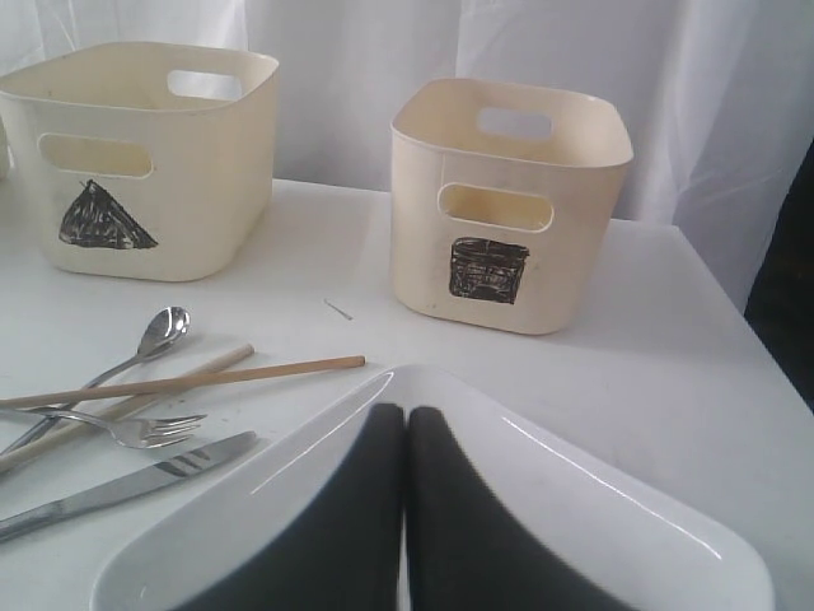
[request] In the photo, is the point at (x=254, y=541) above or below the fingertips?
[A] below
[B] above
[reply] A
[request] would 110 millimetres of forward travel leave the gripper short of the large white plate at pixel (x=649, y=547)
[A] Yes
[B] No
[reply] A
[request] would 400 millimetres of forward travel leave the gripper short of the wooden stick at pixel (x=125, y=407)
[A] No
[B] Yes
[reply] A
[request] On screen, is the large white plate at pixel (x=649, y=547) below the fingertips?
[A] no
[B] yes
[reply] B
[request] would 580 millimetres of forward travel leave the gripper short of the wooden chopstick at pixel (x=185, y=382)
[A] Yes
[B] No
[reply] B
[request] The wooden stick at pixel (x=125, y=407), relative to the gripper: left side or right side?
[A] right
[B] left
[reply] B
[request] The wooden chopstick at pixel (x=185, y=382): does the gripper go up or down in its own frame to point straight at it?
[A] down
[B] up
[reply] A
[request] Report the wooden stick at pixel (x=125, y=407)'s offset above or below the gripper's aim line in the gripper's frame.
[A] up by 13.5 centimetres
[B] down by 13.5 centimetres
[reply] B
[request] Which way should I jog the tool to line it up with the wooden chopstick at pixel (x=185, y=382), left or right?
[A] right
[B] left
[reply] B
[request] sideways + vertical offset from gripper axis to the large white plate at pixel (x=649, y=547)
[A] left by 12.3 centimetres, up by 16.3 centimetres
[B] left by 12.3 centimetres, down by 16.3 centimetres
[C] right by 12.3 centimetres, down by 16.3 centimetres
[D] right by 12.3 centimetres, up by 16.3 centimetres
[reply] C
